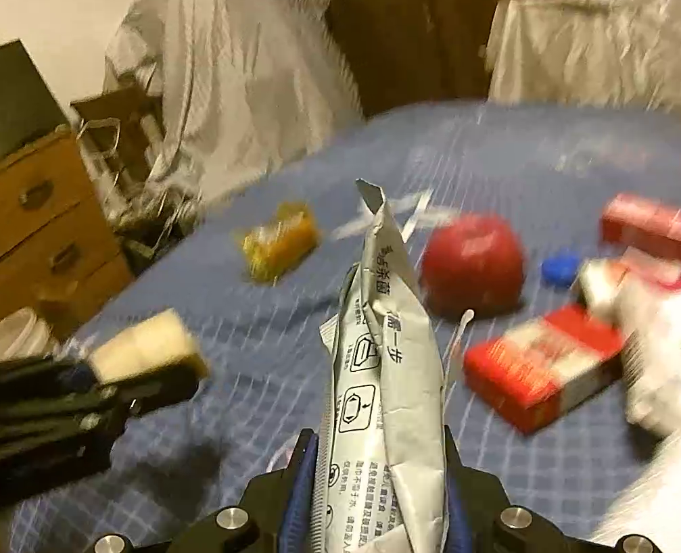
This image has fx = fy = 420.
the spot at (659, 191) range from camera (metres) = 0.405
the spot at (217, 326) range from camera (metres) = 0.327
the spot at (552, 14) range from camera (metres) = 1.109
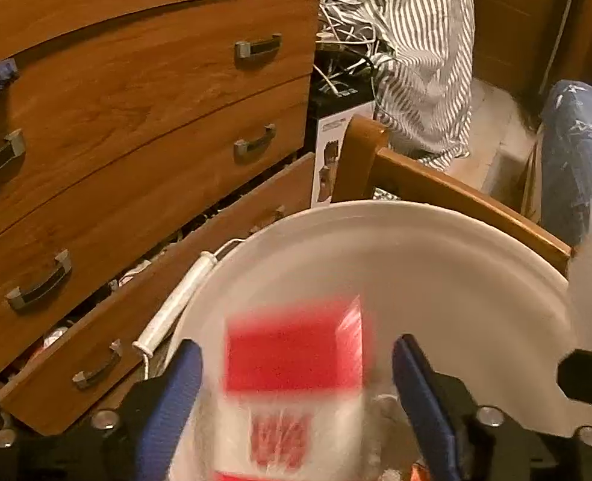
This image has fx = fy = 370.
the spot at (186, 313) range from camera (metres) = 0.148
the spot at (134, 35) range from camera (metres) = 0.341
the spot at (305, 83) range from camera (metres) = 0.673
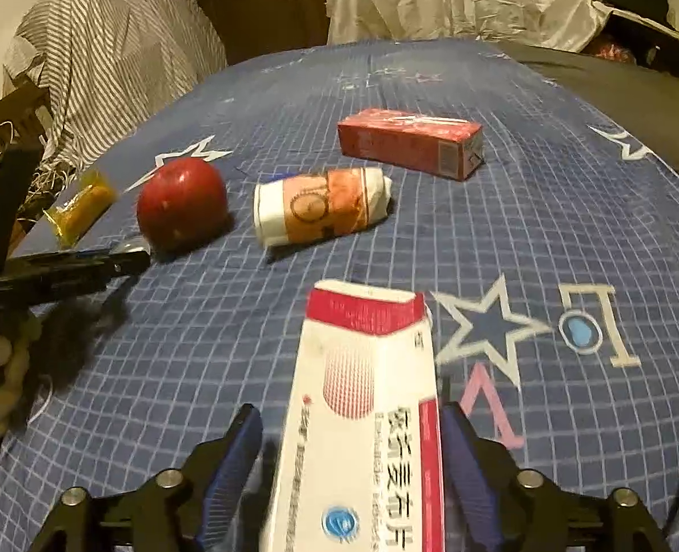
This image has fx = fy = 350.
the spot at (153, 350) range from camera (metres) = 0.176
the spot at (144, 280) range from camera (metres) = 0.231
the spot at (195, 80) range from camera (metres) = 1.498
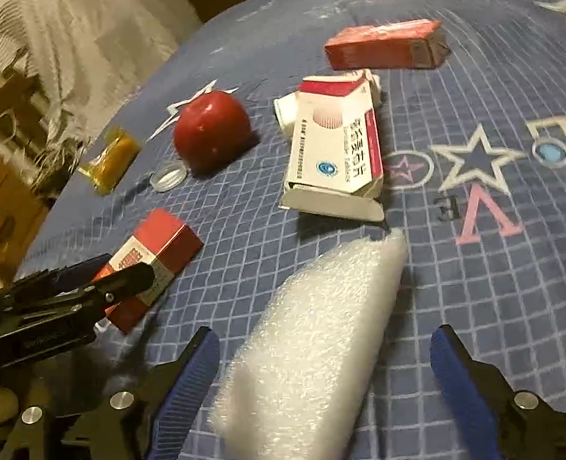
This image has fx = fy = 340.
the spot at (208, 361) range from camera (metres) = 0.106
the spot at (420, 78) range from camera (metres) = 0.276
the spot at (417, 51) range from camera (metres) = 0.279
